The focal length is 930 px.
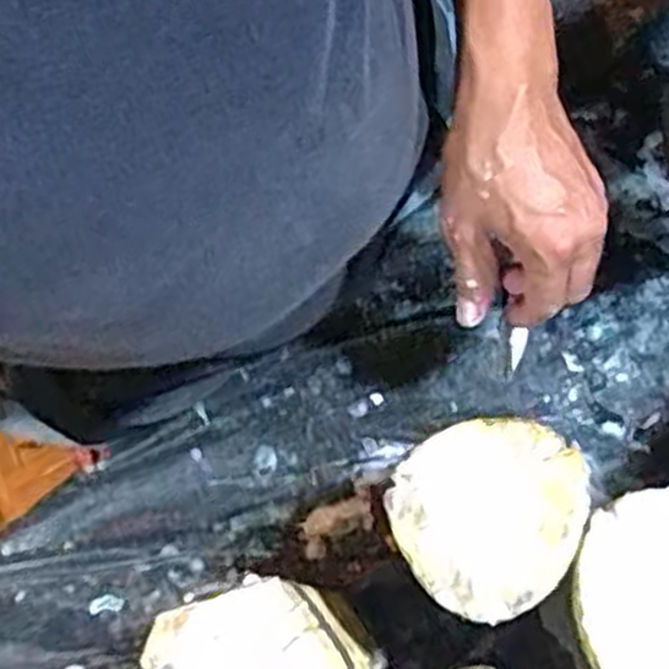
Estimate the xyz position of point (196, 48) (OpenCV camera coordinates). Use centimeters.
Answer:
(-4.0, -8.5, 27.6)

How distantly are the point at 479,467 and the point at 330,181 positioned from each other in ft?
0.52

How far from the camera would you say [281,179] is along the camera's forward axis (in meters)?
0.34

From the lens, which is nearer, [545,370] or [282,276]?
[282,276]

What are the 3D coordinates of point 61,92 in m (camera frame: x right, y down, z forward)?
(-0.073, -0.067, 0.262)

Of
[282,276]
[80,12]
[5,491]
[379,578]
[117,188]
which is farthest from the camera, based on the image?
[5,491]

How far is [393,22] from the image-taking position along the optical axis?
366mm

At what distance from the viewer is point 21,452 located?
1.04 metres

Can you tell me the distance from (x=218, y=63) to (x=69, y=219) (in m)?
0.07

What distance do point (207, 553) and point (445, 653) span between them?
0.515ft

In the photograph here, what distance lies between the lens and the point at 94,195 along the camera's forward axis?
0.29 meters

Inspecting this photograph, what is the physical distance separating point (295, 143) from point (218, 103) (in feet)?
0.13

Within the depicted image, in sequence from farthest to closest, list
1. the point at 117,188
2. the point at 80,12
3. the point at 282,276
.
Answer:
the point at 282,276, the point at 117,188, the point at 80,12

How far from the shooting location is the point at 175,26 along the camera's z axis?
0.27 m

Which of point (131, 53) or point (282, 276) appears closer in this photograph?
point (131, 53)

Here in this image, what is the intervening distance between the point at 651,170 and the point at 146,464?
0.39m

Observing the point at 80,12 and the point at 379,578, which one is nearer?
the point at 80,12

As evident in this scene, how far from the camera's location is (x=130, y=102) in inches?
10.91

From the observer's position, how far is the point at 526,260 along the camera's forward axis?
1.495 feet

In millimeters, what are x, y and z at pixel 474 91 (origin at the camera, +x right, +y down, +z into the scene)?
(69, -121, 446)

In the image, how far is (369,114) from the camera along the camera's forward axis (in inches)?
13.96

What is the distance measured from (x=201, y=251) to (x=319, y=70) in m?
0.08

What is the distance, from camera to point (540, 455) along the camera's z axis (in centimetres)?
43.2
